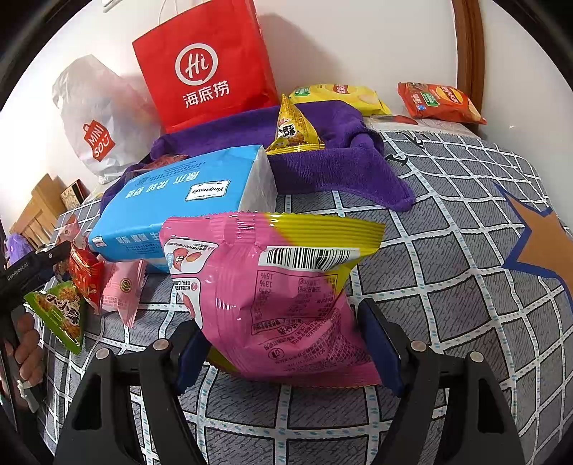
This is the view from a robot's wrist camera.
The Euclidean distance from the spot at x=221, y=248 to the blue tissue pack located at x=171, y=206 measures 6.2 cm.
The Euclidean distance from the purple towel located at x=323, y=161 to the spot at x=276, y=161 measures 3.9 cm.
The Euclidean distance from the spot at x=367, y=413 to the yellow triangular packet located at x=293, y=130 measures 26.4 cm.
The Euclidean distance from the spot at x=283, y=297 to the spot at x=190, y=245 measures 4.8 cm.
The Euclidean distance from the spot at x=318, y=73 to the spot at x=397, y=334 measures 49.2 cm.
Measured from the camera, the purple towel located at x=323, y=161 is 17.2 cm away.
